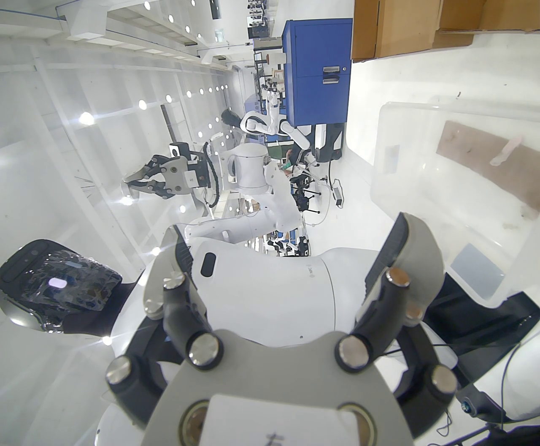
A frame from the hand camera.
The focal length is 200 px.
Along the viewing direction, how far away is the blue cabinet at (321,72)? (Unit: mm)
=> Close to 1271 millimeters.
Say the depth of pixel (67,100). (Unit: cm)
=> It's about 294 centimeters away.
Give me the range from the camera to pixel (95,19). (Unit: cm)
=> 279 centimeters, roughly.
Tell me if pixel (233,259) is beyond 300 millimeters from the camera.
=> yes
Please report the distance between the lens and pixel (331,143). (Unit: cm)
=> Approximately 231 centimeters.
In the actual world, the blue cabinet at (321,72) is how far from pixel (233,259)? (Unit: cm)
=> They're about 135 centimeters apart.
